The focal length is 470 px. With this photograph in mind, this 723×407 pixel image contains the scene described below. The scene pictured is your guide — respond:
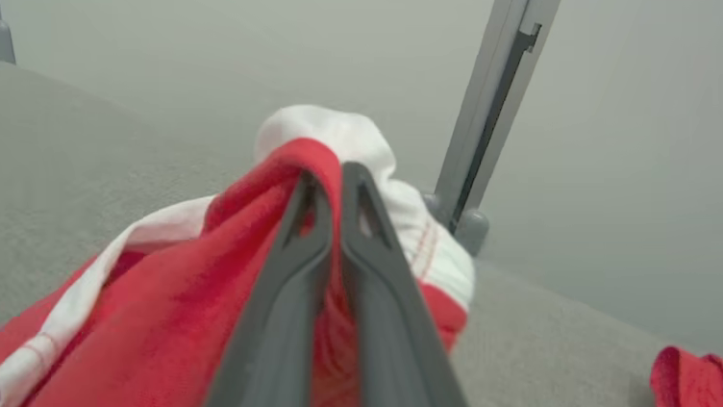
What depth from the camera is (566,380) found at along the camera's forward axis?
298 mm

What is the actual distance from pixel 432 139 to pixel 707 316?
1.314 ft

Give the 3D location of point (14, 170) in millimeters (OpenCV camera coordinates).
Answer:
(-265, -24, 342)

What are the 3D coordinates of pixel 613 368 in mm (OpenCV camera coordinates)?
(162, 105, 319)

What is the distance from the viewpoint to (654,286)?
613 mm

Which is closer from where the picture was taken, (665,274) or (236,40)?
(665,274)

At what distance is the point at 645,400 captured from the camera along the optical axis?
11.88 inches

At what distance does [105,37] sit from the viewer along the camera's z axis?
2.683ft

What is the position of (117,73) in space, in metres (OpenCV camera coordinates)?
(-0.463, -0.246, 0.846)

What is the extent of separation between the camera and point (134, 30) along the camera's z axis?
2.555 feet

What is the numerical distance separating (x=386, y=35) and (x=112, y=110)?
34.3cm

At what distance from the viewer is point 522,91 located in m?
0.567

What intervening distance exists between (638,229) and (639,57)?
0.211 metres

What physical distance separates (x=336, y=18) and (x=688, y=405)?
0.542 metres

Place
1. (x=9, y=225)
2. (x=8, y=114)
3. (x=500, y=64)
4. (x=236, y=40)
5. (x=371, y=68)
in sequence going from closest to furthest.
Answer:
(x=9, y=225) → (x=8, y=114) → (x=500, y=64) → (x=371, y=68) → (x=236, y=40)

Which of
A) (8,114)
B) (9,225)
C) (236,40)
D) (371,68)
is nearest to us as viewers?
(9,225)

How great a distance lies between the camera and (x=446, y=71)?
1.929 ft

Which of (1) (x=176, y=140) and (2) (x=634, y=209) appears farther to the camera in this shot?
(2) (x=634, y=209)

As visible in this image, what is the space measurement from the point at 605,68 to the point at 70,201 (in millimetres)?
537

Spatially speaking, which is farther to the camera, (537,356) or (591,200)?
(591,200)

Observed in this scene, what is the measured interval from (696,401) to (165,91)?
2.699 feet

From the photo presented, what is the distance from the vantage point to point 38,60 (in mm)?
938

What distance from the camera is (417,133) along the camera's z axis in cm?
64.4
